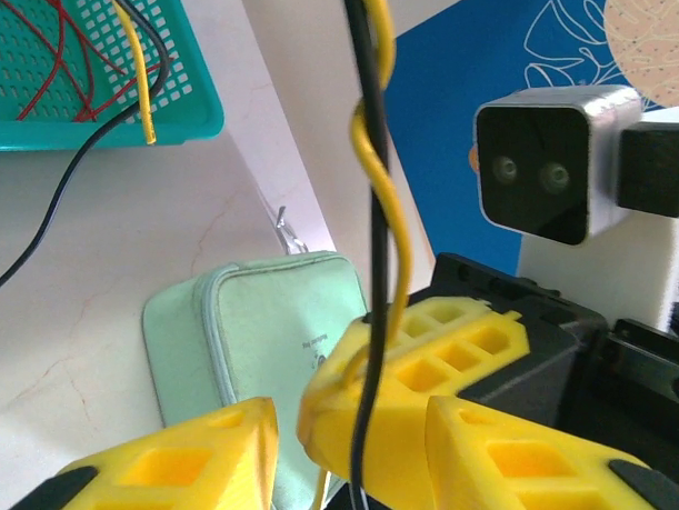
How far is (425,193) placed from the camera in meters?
0.707

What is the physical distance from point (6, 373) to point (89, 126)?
17.6cm

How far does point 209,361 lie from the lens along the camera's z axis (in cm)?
34.5

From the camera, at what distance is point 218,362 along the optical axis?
0.339 m

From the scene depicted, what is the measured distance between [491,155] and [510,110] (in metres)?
0.016

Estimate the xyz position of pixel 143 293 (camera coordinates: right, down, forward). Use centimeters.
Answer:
(-17.9, 3.6, 39.9)

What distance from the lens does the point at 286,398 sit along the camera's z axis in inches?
15.28

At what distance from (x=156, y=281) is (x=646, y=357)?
0.392 metres

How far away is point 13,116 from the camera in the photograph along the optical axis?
346 mm

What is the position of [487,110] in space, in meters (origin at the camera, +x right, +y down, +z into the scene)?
(0.045, -0.044, 0.133)

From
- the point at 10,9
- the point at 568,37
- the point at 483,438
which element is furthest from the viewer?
the point at 568,37

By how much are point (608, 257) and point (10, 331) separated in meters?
0.361

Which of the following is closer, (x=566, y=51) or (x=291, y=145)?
(x=566, y=51)

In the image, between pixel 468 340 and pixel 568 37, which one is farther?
pixel 568 37

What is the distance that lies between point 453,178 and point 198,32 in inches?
16.48

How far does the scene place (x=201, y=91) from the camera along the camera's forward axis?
1.291 ft

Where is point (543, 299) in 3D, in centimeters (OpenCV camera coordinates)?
(6.4, 1.4, 13.6)

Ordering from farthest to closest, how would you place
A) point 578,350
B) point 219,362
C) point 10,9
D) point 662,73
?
point 662,73 → point 10,9 → point 219,362 → point 578,350

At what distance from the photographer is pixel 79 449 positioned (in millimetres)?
318

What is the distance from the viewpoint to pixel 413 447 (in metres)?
0.097

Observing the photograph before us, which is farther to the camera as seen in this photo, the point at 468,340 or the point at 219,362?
the point at 219,362

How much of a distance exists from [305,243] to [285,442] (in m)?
0.321

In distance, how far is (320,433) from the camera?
103 millimetres
